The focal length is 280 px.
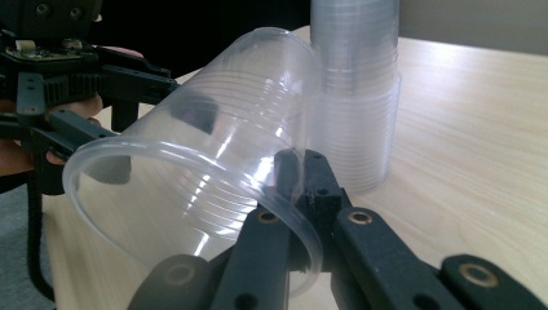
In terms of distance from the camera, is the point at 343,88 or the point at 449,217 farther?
the point at 449,217

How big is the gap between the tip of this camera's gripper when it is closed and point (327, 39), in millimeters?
111

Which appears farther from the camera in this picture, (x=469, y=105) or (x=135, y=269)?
(x=469, y=105)

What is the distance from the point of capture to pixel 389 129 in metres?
0.22

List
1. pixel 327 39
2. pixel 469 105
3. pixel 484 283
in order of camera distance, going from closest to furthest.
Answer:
pixel 484 283 < pixel 327 39 < pixel 469 105

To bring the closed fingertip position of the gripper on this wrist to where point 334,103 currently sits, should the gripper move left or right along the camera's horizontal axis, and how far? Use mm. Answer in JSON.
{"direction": "right", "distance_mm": 34}

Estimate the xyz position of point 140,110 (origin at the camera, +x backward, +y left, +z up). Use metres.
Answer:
(-0.445, 0.212, 0.070)

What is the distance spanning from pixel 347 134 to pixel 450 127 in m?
0.16

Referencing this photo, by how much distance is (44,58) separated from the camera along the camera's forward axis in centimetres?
15.7

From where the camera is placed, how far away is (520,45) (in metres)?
1.21

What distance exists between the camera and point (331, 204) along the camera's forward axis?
7.7 cm

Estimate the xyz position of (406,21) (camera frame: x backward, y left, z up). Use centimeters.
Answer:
(-149.4, -71.2, 71.5)

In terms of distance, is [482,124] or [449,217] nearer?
[449,217]

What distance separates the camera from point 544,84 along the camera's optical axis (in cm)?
32.8

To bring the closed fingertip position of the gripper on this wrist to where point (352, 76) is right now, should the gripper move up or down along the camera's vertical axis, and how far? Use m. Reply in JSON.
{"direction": "up", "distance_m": 0.058}

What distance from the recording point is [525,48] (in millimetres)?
1202

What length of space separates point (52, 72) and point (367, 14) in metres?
0.19

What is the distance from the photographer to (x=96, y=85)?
0.18 meters

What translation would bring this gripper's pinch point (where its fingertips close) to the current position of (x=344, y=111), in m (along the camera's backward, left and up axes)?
(-0.086, -0.041, 0.037)

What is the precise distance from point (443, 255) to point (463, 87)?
0.26m

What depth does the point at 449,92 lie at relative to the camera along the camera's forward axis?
346 millimetres

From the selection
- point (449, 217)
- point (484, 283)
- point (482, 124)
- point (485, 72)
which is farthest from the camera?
point (485, 72)

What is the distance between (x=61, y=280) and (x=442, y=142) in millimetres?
359

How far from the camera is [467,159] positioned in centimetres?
25.4

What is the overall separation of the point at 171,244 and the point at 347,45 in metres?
0.15

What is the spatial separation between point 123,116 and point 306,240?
0.19 meters

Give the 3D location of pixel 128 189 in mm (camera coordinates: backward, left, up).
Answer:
(-110, 57, -14)
